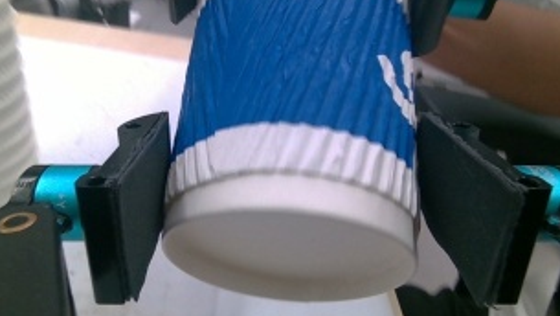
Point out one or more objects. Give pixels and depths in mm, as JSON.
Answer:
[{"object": "cup", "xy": [300, 100], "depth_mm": 82}]

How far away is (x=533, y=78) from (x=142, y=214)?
367 mm

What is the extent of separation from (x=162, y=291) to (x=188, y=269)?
157 millimetres

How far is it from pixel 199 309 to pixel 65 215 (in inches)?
6.82

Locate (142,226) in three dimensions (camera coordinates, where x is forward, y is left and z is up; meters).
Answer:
(0.081, 0.028, -0.014)

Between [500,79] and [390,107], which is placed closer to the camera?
[390,107]

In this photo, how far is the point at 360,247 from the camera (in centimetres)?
8.2

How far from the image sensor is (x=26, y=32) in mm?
482

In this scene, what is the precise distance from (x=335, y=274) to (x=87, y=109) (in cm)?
34.2

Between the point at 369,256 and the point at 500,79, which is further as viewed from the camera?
the point at 500,79

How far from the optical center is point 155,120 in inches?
3.68

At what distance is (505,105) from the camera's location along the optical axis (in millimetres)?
424

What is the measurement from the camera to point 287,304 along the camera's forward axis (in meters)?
0.250

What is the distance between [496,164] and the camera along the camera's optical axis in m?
0.079

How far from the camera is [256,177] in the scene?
0.251 ft

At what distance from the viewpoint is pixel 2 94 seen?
221 millimetres

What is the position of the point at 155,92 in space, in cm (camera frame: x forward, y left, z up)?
(40.9, 13.2, 6.9)

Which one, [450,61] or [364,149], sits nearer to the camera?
[364,149]
